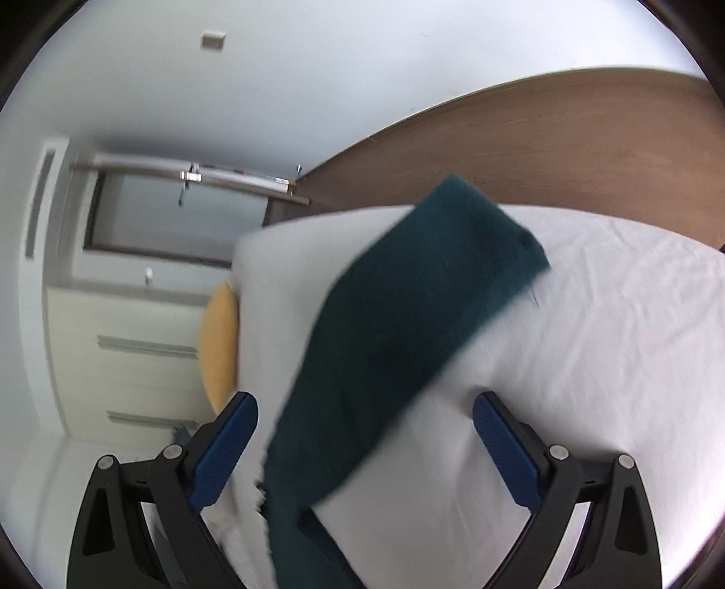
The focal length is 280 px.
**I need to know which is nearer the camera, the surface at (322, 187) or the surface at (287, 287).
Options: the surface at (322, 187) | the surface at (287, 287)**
the surface at (287, 287)

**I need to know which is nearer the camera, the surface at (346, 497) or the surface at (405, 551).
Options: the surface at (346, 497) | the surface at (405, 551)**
the surface at (405, 551)

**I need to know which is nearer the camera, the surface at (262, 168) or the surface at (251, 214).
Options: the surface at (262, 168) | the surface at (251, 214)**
the surface at (262, 168)

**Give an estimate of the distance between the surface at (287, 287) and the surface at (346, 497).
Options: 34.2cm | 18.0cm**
34.2cm

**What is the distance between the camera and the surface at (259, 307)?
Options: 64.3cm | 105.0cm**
64.3cm

